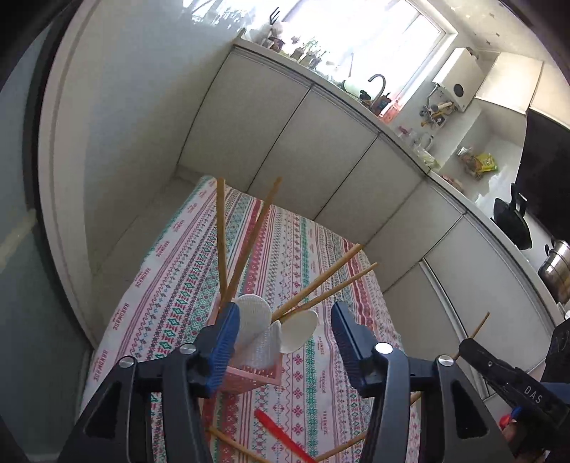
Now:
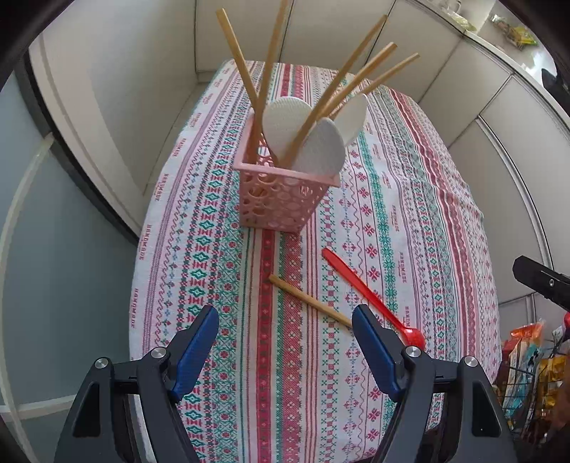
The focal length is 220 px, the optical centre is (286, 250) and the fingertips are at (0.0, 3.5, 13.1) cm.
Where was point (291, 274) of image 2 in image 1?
[227, 427]
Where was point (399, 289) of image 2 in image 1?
[320, 440]
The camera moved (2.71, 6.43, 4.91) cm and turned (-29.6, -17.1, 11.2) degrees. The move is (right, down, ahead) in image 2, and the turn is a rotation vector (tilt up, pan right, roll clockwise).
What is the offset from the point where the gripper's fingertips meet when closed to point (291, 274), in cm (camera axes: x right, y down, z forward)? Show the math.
Same point in image 1: (227, 427)
Lens distortion: too large to triangulate
Depth ≈ 23.0 cm
Right of the camera = (x - centre x) · depth / focal length = (291 - 286) · 23.0 / 220 = 0.5 cm
Down from the camera = (y - centre y) · depth / focal length = (274 - 250) · 23.0 / 220 = 2.5 cm
From the fingertips = (right, down, depth) - fingertips = (0.5, 2.5, 23.0) - (0.0, 3.5, 13.1) = (0.5, -1.0, 9.9) cm
If I closed now, would that point be between the fingertips? no
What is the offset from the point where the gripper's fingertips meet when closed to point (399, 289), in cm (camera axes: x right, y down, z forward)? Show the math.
Same point in image 1: (320, 440)
Lens distortion: too large to triangulate
Depth ≈ 24.9 cm
Right of the camera ≈ 14.4 cm
Down from the camera ≈ 5.0 cm
From the fingertips = (right, down, depth) - fingertips = (14.4, 5.0, 24.9) - (0.0, 3.5, 13.1) = (14.4, 1.5, 11.8) cm
If I closed now, would that point be between the fingertips? no
